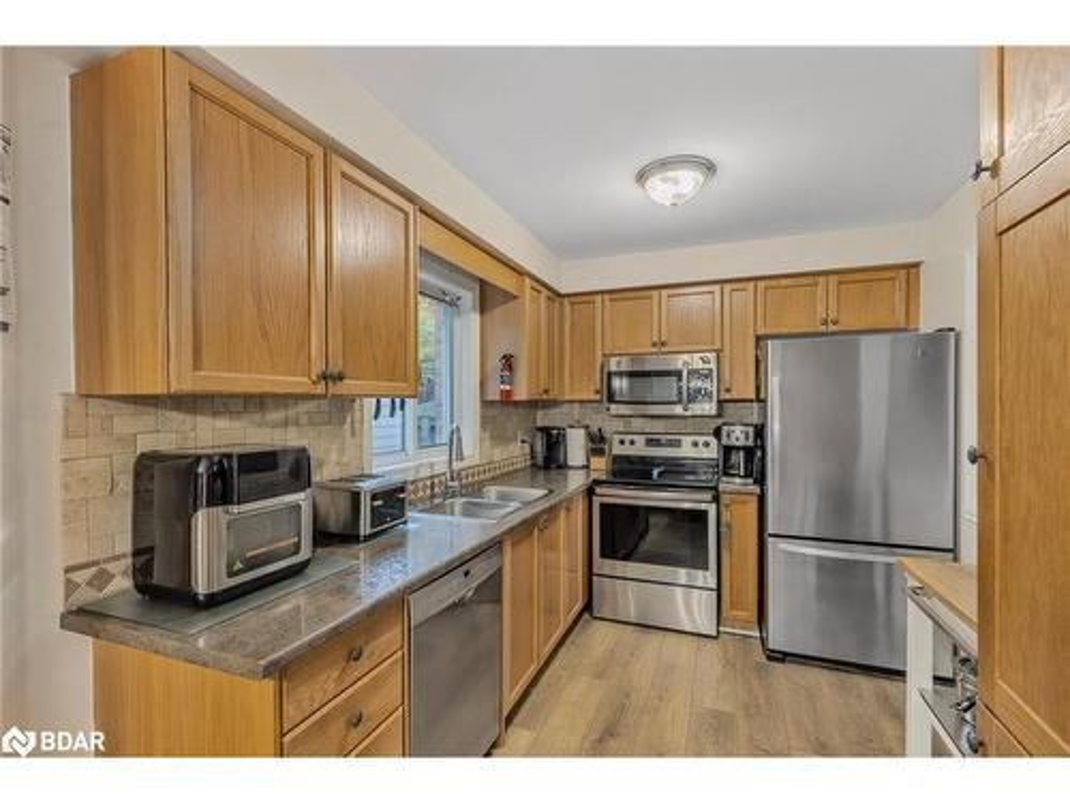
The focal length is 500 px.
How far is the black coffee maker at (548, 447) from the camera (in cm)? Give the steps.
Edges: (548, 425), (548, 469)
Actual span ~ 31.3 cm
Span in pixels = 469 - 425 = 44 px
Depth = focal length * actual span / span in pixels = 500 * 31.3 / 44 = 355.7 cm
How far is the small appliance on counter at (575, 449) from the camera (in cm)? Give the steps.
Edges: (577, 425), (577, 468)
Actual span ~ 30.9 cm
Span in pixels = 468 - 425 = 43 px
Depth = focal length * actual span / span in pixels = 500 * 30.9 / 43 = 359.3 cm
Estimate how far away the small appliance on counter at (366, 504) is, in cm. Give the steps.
Edges: (313, 507), (408, 507)
Actual span ~ 32.0 cm
Span in pixels = 408 - 313 = 95 px
Depth = focal length * actual span / span in pixels = 500 * 32.0 / 95 = 168.4 cm
